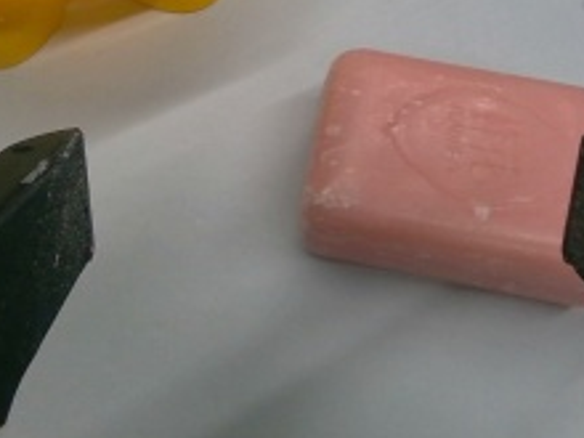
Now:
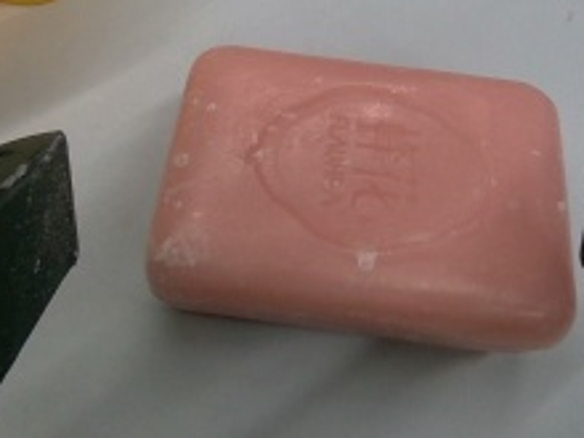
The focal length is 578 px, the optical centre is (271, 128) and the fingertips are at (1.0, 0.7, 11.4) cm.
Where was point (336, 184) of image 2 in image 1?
[456, 156]
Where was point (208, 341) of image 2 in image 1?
[337, 283]
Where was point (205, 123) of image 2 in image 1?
[351, 104]
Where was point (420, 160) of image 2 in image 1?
[521, 143]
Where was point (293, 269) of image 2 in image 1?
[424, 215]
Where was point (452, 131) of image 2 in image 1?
[546, 122]
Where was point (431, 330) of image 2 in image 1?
[528, 273]
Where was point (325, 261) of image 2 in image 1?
[449, 211]
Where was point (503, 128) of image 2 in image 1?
out of view
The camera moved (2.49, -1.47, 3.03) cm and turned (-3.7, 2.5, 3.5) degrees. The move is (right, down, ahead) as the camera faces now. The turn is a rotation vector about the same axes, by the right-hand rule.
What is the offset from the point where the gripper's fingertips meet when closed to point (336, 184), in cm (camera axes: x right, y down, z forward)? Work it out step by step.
Match in image 1: (456, 156)
Lens distortion: small
Without the rotation = (456, 156) rotated by (3.7, -2.5, -3.5) degrees = (429, 108)
Shift in x = 429 - 336 = 93 px
Pixels from centre = 429 - 271 = 158 px
Depth = (focal length × move right - pixels from centre × move ahead) / shift = (578 × 2.49 - 158 × 3.03) / 93 = (1439.22 - 478.74) / 93 = 960.48 / 93 = 10.3 cm
Right of the camera = (x - centre x) × depth / focal length = (336 - 271) × 10.3 / 578 = 1.2 cm
Down from the camera = (y - centre y) × depth / focal length = (184 - 128) × 10.3 / 578 = 1.0 cm
Offset = (right, down, depth) - fingertips = (1.2, 1.0, 10.3) - (1.0, 0.7, 11.4) = (0.2, 0.3, -1.1) cm
Between the fingers? yes
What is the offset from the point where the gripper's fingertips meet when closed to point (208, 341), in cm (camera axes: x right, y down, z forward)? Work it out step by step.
Match in image 1: (337, 283)
Lens distortion: small
Without the rotation = (337, 283) rotated by (3.7, -2.5, -3.5) degrees = (319, 240)
Shift in x = 319 - 208 = 111 px
Pixels from centre = 319 - 271 = 48 px
Depth = (focal length × move right - pixels from centre × move ahead) / shift = (578 × 2.49 - 48 × 3.03) / 111 = (1439.22 - 145.44) / 111 = 1293.78 / 111 = 11.7 cm
Right of the camera = (x - centre x) × depth / focal length = (208 - 271) × 11.7 / 578 = -1.3 cm
Down from the camera = (y - centre y) × depth / focal length = (341 - 128) × 11.7 / 578 = 4.3 cm
Offset = (right, down, depth) - fingertips = (-1.3, 4.3, 11.7) - (1.0, 0.7, 11.4) = (-2.3, 3.6, 0.3) cm
Between the fingers? no
